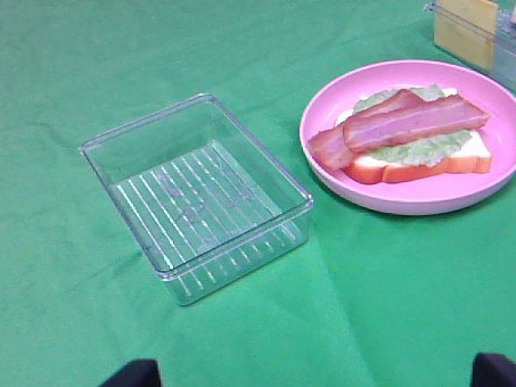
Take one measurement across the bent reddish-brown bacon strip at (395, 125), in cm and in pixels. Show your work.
Real span ≈ 13.3 cm
Edge pixels: (344, 137), (479, 108)
Span in the image = √((479 - 344)² + (137 - 108)²) = 138 px
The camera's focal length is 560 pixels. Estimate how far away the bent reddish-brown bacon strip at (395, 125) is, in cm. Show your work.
Distance from the camera = focal length × real span / span in the image = 560 × 13.3 / 138 = 54.0 cm
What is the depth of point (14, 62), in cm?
70.2
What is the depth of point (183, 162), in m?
0.558
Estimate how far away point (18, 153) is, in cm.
58.3
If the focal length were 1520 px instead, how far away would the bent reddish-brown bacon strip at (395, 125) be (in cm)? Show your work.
Distance from the camera = focal length × real span / span in the image = 1520 × 13.3 / 138 = 146.5 cm
